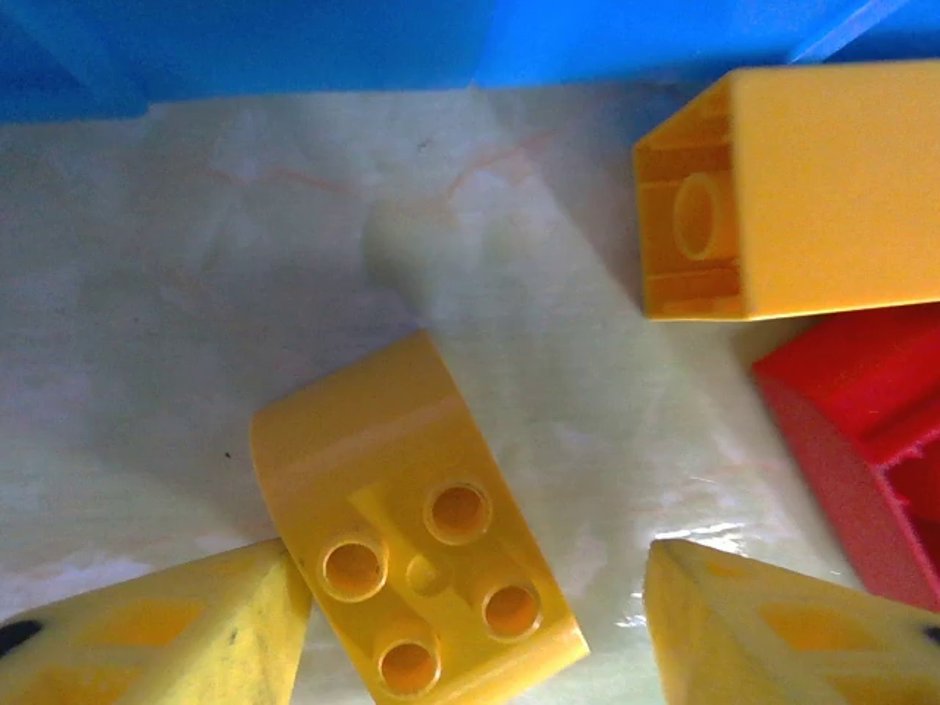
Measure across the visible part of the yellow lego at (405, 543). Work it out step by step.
Actual size ≈ 3.1 cm
Edges: (312, 592), (508, 491)
Size in the image = √((508 - 312)² + (592 - 491)²) = 220 px
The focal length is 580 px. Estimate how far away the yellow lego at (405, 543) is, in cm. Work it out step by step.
Depth = focal length · actual size / size in the image = 580 · 3.1 / 220 = 8.2 cm
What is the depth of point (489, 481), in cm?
8.1
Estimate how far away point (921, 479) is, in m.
0.091
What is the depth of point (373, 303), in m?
0.099
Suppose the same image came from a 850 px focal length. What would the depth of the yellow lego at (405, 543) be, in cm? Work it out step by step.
Depth = focal length · actual size / size in the image = 850 · 3.1 / 220 = 12.0 cm
